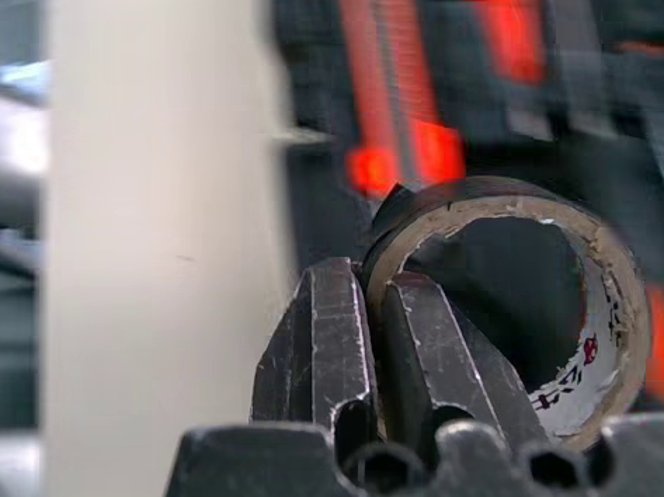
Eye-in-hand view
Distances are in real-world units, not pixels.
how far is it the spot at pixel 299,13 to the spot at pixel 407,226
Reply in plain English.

It comes to 11.5 cm.

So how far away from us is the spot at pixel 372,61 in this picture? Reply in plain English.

About 17.3 cm from the camera.

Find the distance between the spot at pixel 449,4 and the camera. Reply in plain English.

Depth: 17.8 cm.

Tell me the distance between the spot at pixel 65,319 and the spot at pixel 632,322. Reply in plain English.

15.2 cm or so.

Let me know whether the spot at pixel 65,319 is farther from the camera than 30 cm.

no

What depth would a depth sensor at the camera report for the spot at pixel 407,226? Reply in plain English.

Roughly 9.1 cm.

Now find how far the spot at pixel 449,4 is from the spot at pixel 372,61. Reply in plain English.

They're about 3.1 cm apart.

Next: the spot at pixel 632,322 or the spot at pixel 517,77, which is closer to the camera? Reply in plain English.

That would be the spot at pixel 632,322.

